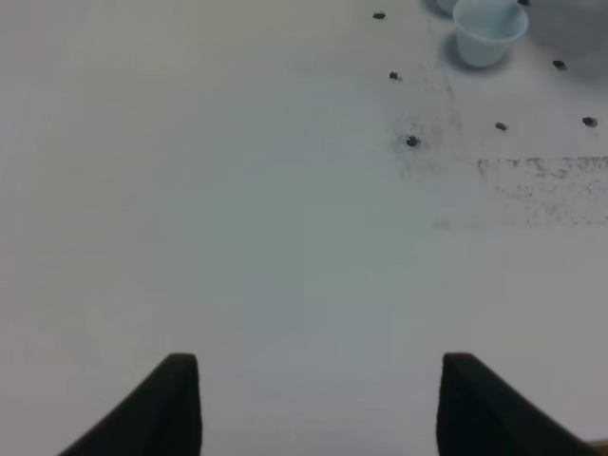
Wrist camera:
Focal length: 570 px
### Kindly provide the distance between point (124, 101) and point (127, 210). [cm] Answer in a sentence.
Point (127, 210) lies at a distance from point (124, 101) of about 9.5 centimetres.

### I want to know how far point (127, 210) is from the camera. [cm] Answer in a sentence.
In this image, the depth of point (127, 210) is roughly 34.0 centimetres.

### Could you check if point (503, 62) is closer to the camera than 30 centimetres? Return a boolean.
False

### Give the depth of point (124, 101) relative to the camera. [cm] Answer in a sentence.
Point (124, 101) is at a depth of 39.4 centimetres.

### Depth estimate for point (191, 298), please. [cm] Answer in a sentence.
Point (191, 298) lies at roughly 30.7 centimetres from the camera.

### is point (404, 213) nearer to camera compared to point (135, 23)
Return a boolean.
True

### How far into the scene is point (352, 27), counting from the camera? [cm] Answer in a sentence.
Point (352, 27) is at a depth of 45.2 centimetres.

